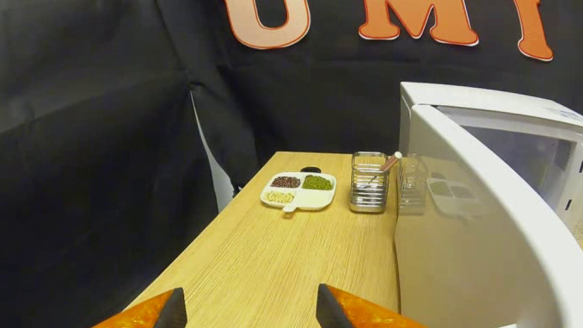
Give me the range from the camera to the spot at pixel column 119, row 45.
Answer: 617 millimetres
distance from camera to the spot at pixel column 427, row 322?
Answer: 178 millimetres
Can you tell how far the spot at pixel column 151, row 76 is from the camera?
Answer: 746 millimetres
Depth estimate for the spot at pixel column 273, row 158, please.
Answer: 813 millimetres
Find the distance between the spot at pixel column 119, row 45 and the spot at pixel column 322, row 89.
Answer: 636 millimetres
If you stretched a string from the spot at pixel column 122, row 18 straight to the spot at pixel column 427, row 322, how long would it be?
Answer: 1004 millimetres
